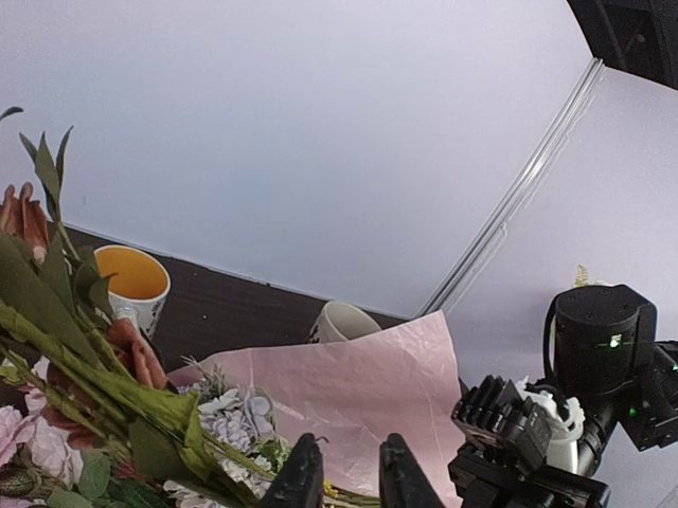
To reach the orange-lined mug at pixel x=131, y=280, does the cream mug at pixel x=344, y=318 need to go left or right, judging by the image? Left
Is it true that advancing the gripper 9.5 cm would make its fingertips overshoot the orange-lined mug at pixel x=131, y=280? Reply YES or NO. NO
